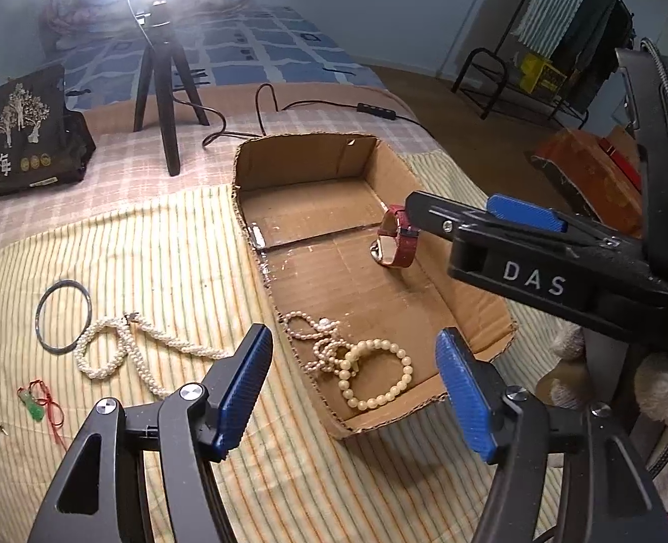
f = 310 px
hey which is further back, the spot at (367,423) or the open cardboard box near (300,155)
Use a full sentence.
In this photo, of the spot at (367,423) and the open cardboard box near (300,155), the more distant one is the open cardboard box near (300,155).
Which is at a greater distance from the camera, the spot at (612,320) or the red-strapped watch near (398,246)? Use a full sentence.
Of the spot at (612,320) and the red-strapped watch near (398,246), the one with the larger depth is the red-strapped watch near (398,246).
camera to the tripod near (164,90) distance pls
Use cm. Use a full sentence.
The tripod near (164,90) has a depth from the camera of 26.1 centimetres.
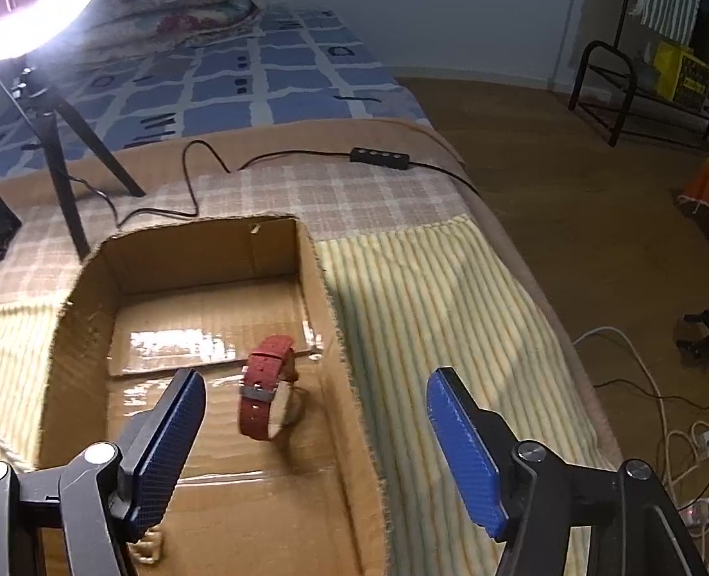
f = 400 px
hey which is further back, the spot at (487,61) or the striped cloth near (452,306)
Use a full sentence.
In this photo, of the spot at (487,61) and the striped cloth near (452,306), the more distant one is the spot at (487,61).
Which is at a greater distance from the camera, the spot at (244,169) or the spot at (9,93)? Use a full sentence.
Of the spot at (244,169) and the spot at (9,93), the one with the larger depth is the spot at (244,169).
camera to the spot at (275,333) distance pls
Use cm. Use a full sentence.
The spot at (275,333) has a depth from the camera of 28.1 centimetres.
